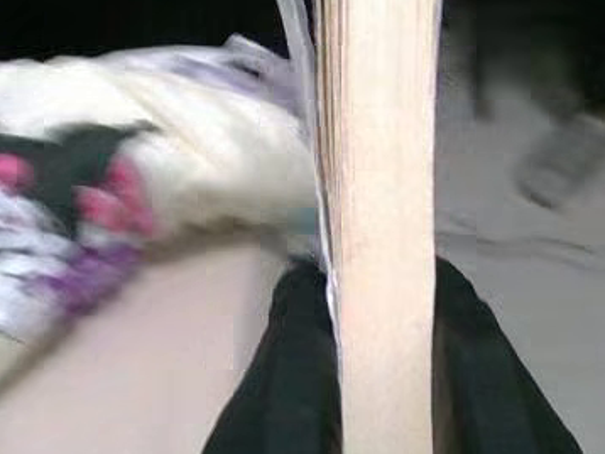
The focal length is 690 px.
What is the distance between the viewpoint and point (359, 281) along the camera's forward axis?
8.7cm

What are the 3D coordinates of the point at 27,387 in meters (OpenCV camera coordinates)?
(-0.188, 0.110, 0.487)

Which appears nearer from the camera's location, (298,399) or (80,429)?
(298,399)

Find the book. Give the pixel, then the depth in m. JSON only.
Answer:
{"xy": [377, 233], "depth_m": 0.089}

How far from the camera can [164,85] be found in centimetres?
53.1

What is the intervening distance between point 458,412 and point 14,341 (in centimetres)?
44.1

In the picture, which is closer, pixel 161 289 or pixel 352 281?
pixel 352 281

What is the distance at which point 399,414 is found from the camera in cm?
8.2

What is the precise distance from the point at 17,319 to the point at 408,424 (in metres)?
0.427

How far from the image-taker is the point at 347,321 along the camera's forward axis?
0.086m

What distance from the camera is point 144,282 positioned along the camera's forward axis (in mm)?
543

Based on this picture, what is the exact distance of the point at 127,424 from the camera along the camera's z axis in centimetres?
46.1

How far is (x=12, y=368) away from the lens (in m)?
0.467

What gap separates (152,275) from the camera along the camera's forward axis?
549 mm

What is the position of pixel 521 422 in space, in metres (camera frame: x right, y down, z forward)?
(0.022, 0.019, 0.069)

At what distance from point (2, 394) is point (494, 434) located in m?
0.483

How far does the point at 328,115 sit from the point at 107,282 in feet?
1.435
